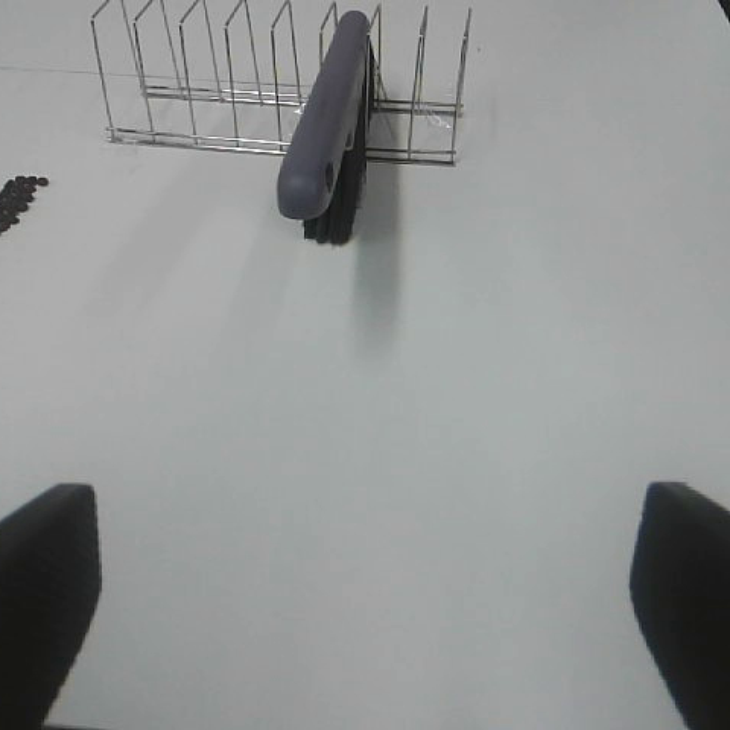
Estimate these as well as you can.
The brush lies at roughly 467 millimeters from the camera.
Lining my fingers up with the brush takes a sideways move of 15 millimeters left.
